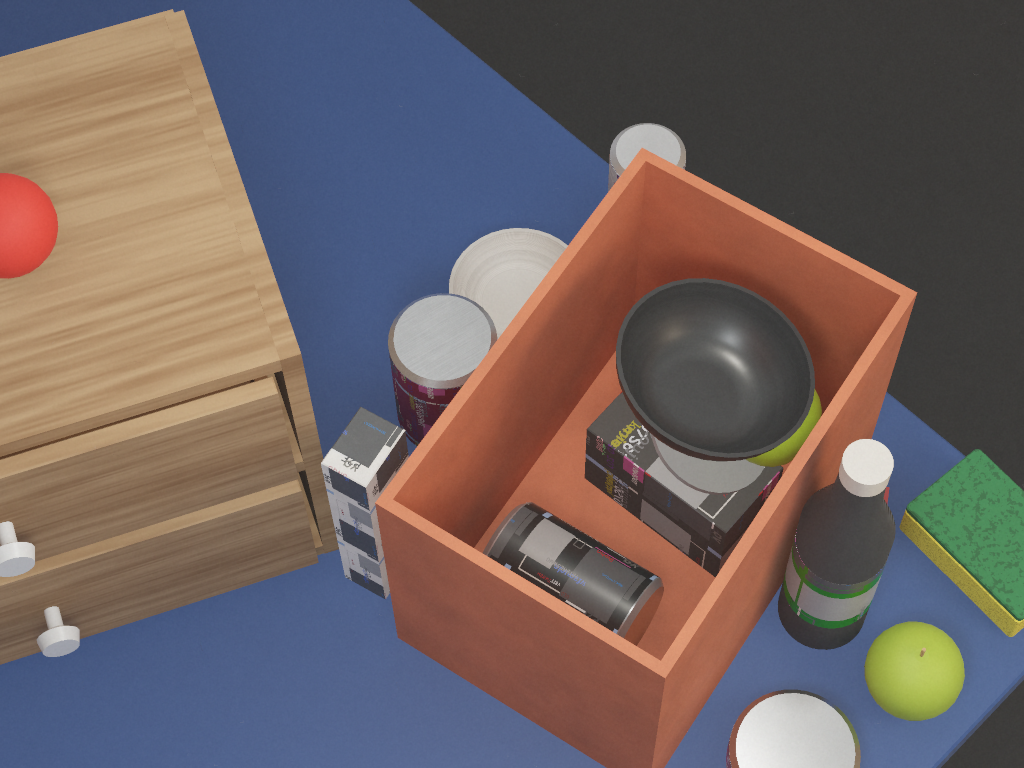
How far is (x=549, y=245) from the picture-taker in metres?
1.551

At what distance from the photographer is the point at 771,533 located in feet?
4.148

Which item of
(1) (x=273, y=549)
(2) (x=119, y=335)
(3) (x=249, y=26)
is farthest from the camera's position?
(3) (x=249, y=26)

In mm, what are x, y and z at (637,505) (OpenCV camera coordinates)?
(87, 84, 1445)

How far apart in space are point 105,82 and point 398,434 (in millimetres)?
285

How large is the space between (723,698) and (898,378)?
0.955 metres

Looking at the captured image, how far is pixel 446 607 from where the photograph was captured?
131.1cm

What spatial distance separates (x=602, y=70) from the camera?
97.99 inches

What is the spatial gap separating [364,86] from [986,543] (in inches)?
23.62

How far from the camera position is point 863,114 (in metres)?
2.454

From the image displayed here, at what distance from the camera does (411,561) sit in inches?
50.37

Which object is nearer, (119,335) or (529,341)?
(119,335)

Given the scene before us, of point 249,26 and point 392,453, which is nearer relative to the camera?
point 392,453

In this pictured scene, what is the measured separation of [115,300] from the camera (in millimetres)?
1229

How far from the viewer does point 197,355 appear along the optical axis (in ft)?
3.972

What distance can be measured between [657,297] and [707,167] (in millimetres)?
1126

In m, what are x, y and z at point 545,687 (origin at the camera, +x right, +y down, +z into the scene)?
(0.021, 0.192, 1.322)
